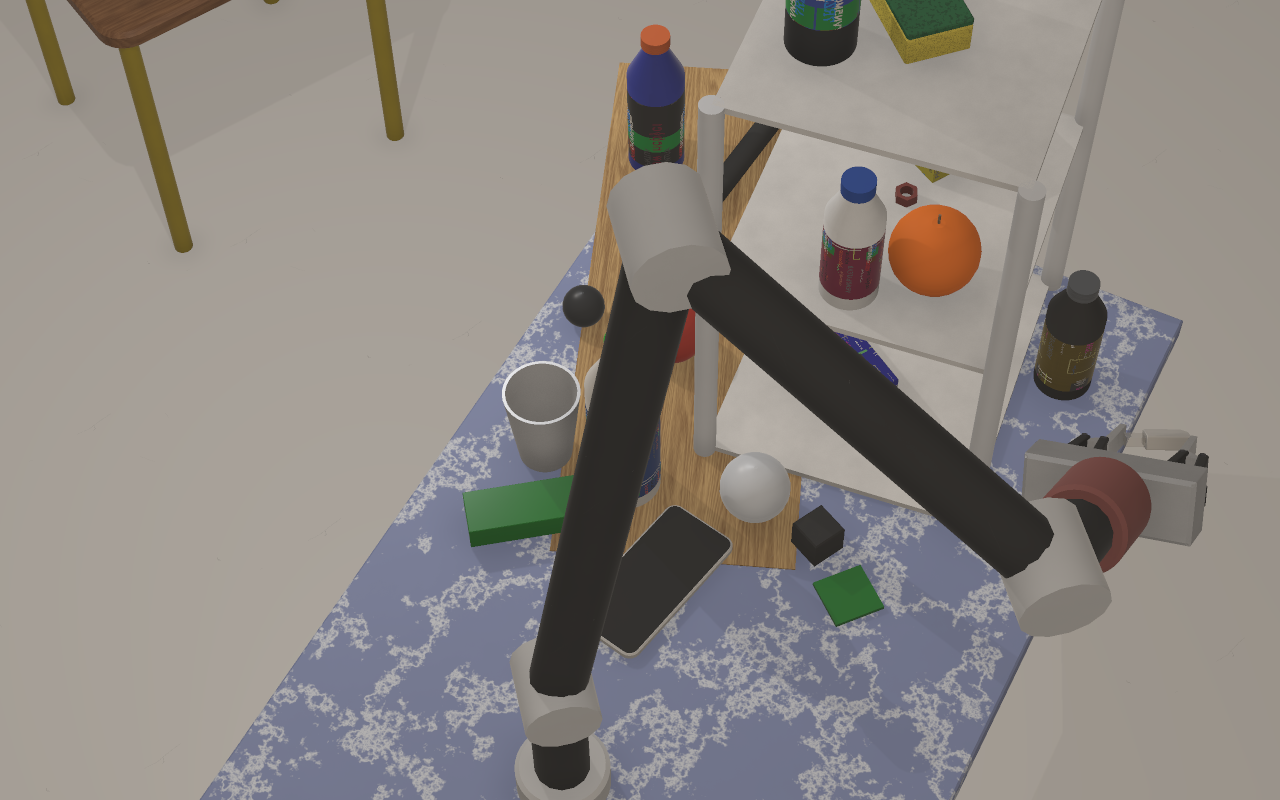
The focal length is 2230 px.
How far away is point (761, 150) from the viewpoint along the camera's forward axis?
7.797 ft

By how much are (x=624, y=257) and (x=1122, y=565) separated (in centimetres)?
181.1

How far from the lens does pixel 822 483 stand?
7.032ft

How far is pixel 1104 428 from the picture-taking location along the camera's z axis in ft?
7.142

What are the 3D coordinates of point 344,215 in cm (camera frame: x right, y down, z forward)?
(-45.2, -28.2, 341.5)

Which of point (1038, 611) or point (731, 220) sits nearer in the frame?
point (1038, 611)

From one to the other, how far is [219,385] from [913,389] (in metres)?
1.354

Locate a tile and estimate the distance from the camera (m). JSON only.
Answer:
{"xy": [848, 595], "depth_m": 2.065}

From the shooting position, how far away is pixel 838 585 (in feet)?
6.796

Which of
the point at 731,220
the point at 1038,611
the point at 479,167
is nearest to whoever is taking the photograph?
the point at 1038,611

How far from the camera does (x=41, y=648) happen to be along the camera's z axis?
117.19 inches

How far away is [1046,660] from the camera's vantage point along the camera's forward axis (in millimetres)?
2947

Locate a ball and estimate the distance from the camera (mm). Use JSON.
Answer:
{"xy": [755, 487], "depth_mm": 2067}

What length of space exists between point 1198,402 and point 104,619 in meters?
1.557

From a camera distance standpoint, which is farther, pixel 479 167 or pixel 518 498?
pixel 479 167

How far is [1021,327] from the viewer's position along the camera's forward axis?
2.241m

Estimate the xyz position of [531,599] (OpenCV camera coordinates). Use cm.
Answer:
(-10.1, 18.5, 207.2)

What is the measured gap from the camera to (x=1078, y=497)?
153.3 cm

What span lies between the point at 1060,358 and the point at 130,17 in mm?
1480
